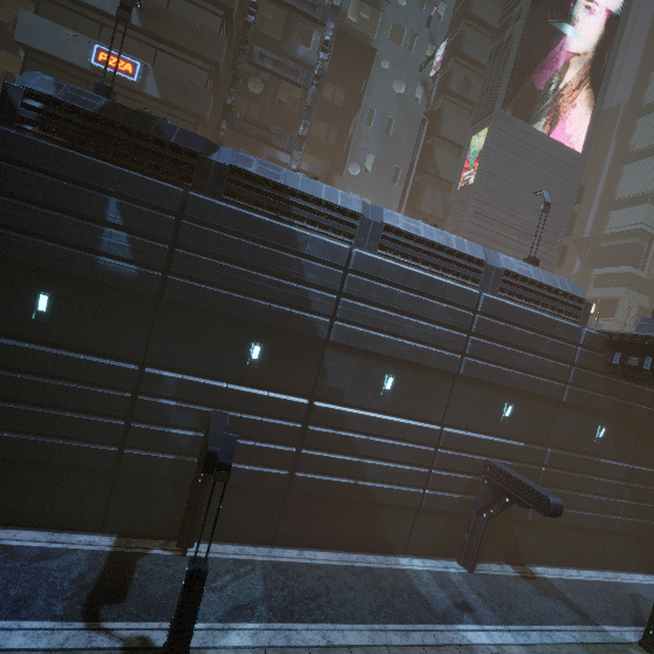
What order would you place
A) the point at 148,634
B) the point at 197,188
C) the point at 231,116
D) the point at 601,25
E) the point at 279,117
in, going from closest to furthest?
the point at 148,634, the point at 197,188, the point at 231,116, the point at 279,117, the point at 601,25

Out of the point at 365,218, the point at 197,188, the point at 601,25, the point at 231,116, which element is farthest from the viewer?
the point at 601,25

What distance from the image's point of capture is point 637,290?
46.3 m

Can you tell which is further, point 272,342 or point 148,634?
point 272,342

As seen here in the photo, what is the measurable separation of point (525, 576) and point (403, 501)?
748 centimetres

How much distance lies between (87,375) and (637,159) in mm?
62035

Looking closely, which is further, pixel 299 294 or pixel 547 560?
pixel 547 560

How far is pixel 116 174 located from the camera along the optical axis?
1193 centimetres

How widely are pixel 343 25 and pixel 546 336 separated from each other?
24.2 metres

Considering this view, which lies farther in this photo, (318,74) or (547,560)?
(318,74)

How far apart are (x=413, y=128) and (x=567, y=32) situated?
28.1 meters

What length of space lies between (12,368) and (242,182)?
30.6ft

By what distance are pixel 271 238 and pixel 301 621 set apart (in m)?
12.3

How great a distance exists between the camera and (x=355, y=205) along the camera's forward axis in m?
14.8

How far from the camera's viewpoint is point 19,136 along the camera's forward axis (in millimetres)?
11226

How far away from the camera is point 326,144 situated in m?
30.8

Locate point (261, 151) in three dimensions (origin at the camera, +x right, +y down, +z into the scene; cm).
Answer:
(-423, -1140, 2516)

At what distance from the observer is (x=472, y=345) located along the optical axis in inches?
624

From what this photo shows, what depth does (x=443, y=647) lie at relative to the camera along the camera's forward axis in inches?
447

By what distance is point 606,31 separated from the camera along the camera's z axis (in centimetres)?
3404

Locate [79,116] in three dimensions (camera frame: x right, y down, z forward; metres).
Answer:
(-7.69, -6.50, 12.12)

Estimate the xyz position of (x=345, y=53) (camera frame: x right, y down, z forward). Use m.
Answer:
(1.34, -19.72, 27.97)

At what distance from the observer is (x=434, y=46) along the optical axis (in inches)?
1098
